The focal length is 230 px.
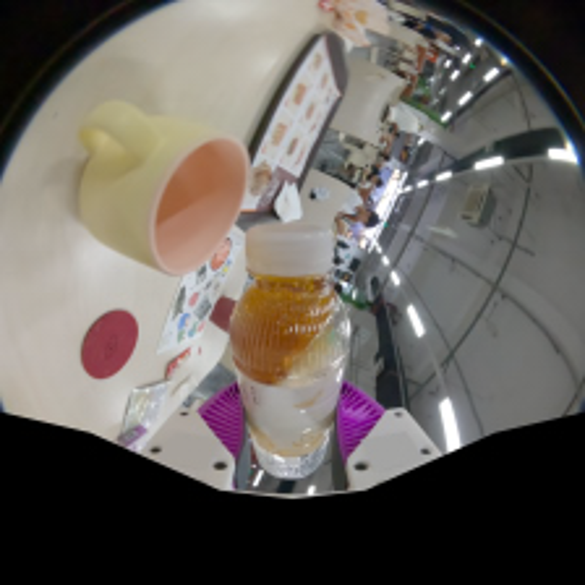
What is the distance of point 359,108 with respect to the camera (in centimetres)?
53.7

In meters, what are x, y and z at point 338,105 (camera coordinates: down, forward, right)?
(-0.475, 0.425, 0.116)

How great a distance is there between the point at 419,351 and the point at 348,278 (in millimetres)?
4082

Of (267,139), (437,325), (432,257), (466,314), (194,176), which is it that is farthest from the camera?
(432,257)

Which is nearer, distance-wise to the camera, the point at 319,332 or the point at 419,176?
the point at 319,332

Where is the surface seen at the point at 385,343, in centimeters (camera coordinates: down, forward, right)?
(128.7, 527.9, 230.2)

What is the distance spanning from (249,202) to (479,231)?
16.737 feet

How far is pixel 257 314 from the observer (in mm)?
83

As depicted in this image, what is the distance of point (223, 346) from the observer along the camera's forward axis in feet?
2.063

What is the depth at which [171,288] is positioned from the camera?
0.264 m

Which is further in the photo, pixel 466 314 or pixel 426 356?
pixel 426 356

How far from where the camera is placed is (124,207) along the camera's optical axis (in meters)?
0.079

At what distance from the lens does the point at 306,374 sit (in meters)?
0.083

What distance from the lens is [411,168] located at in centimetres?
598.7

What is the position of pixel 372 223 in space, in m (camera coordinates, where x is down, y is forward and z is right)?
(-0.789, 2.441, 0.912)

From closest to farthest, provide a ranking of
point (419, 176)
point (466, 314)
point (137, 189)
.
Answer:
point (137, 189) → point (466, 314) → point (419, 176)

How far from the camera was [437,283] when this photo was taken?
461.3 centimetres

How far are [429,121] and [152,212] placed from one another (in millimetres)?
7745

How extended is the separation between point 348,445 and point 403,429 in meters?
0.027

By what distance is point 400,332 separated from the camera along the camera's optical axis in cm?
554.4

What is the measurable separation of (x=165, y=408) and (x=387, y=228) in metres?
8.039

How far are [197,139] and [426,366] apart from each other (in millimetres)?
5039
